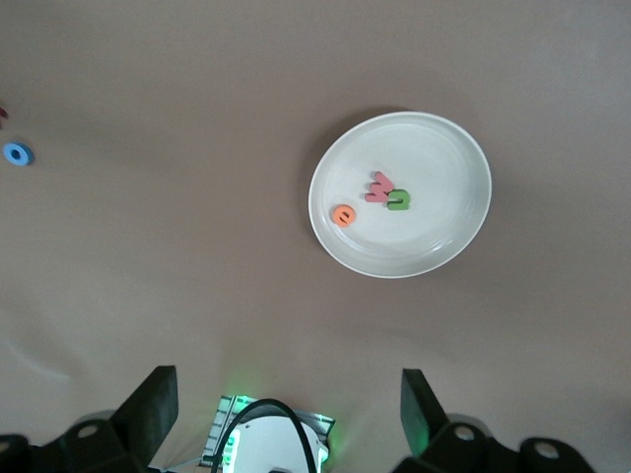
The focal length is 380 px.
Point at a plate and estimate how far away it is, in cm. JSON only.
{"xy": [426, 155], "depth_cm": 40.7}
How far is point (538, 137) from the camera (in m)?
0.402
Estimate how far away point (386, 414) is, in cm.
63.6
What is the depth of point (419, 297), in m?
0.511
